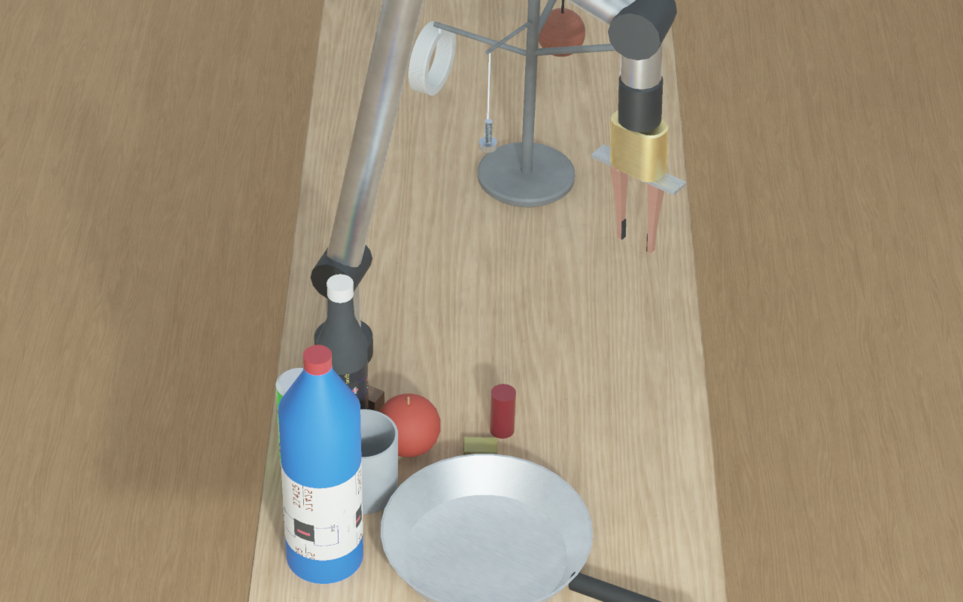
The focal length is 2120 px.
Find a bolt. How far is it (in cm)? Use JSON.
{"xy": [487, 141], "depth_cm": 275.8}
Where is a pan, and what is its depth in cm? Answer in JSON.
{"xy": [492, 533], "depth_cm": 244.9}
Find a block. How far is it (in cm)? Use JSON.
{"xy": [480, 445], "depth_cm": 254.3}
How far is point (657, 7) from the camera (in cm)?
217.4
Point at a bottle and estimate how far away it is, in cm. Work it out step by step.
Position in the image: (321, 472)
Edges: (281, 465), (361, 462)
Apparent span = sqrt((361 - 281)^2 + (465 - 462)^2) = 80 px
Physical span: about 8.6 cm
Depth = focal length * physical span / apparent span = 2120 * 8.6 / 80 = 227.9 cm
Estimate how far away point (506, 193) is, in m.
2.910
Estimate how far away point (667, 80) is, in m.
3.142
